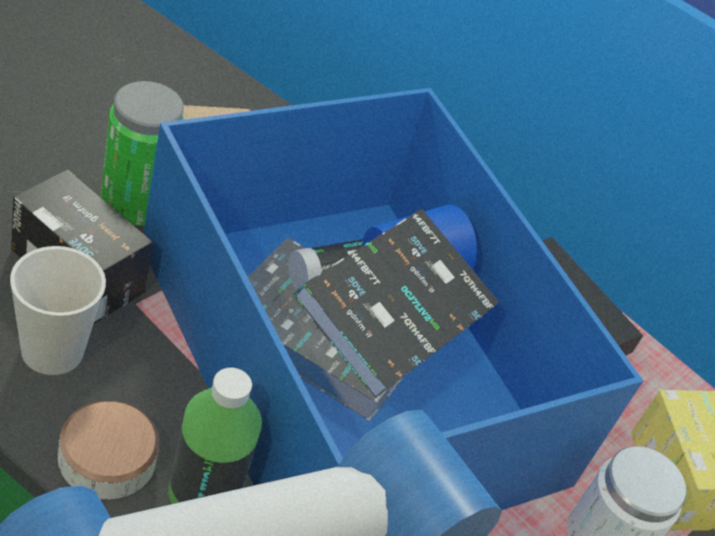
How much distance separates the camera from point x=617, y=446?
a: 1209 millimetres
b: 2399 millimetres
a
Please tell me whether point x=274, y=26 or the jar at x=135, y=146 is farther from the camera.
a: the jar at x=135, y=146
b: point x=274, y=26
b
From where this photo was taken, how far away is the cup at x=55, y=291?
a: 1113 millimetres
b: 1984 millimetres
a
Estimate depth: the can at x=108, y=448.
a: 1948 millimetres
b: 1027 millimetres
b
